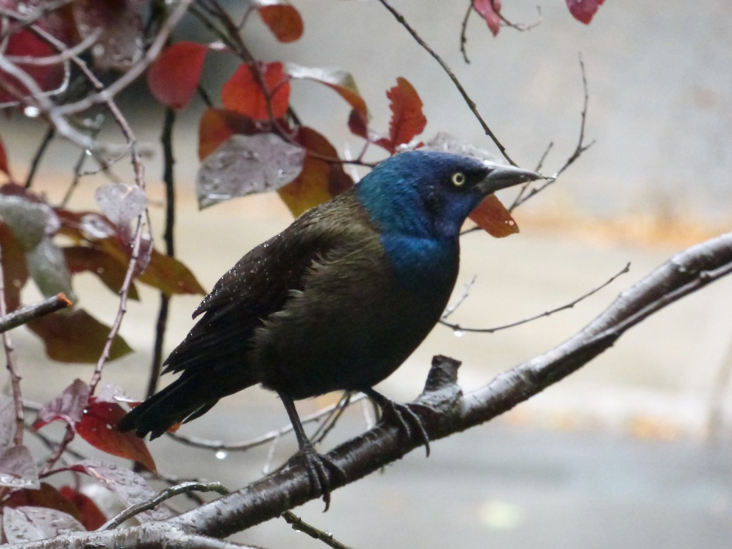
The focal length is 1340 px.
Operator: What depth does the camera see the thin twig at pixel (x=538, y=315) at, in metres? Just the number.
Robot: 0.761
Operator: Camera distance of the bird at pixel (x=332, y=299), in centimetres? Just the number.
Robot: 71.1
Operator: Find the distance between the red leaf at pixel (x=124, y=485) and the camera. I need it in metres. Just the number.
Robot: 0.687
